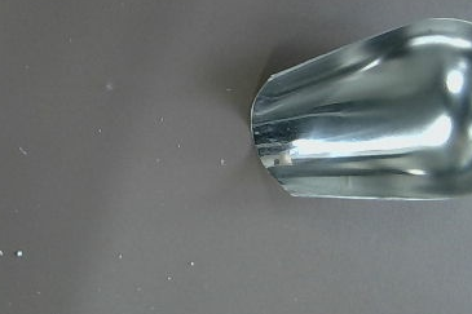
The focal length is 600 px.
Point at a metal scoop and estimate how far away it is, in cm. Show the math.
Pixel: (395, 113)
Endpoints: (419, 22), (419, 199)
Apparent size = 199 - 22 = 177 px
Real size: about 9.9 cm
Depth = focal length * real size / apparent size = 600 * 9.9 / 177 = 33.6 cm
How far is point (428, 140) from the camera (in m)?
0.326
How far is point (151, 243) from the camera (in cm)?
35.5
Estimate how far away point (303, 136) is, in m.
0.339
